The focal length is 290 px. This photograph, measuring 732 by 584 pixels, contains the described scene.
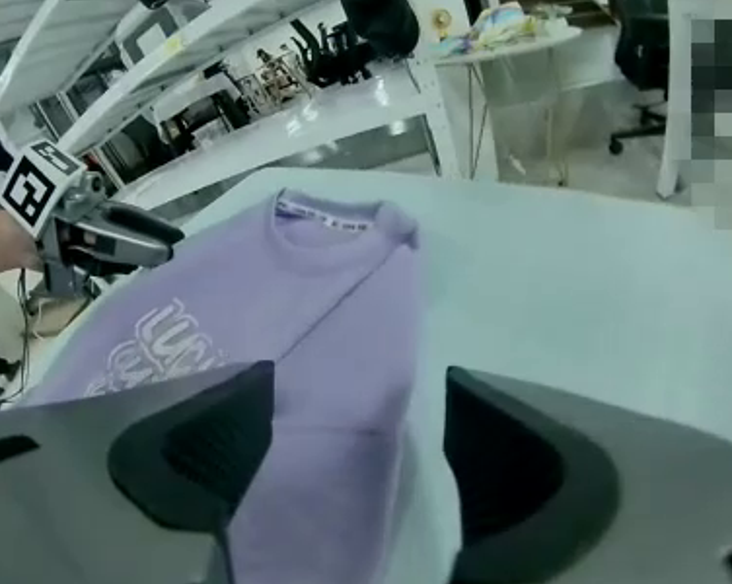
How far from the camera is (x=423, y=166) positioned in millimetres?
1241

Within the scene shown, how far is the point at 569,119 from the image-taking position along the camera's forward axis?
1.113 meters

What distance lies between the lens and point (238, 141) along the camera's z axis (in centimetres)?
102.4

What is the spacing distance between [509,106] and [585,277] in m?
1.390

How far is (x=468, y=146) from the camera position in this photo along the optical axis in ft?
3.496

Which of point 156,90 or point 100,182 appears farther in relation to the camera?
point 156,90

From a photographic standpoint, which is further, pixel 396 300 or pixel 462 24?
pixel 462 24

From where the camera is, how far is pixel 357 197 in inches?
11.45

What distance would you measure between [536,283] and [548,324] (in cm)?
2.7

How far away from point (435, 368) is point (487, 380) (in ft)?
0.211

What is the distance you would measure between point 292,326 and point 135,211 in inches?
10.63

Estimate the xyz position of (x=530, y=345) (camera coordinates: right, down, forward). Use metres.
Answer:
(0.080, 0.029, 0.137)

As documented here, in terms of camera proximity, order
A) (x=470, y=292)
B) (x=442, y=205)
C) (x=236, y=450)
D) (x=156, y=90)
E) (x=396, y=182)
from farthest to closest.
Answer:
(x=156, y=90)
(x=396, y=182)
(x=442, y=205)
(x=470, y=292)
(x=236, y=450)

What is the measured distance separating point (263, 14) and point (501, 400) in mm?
1121

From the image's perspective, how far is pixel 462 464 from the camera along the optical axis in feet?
0.295

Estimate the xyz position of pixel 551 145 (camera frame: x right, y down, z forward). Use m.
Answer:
(0.947, -0.695, 1.209)

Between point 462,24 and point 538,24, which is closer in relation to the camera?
point 538,24

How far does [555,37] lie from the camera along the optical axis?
0.480 m

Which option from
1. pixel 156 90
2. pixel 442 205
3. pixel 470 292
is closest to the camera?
pixel 470 292

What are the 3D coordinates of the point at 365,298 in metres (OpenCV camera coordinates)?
(-0.001, 0.005, 0.194)

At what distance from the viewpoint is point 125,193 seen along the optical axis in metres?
1.248

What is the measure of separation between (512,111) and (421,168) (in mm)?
529

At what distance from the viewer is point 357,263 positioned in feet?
0.704
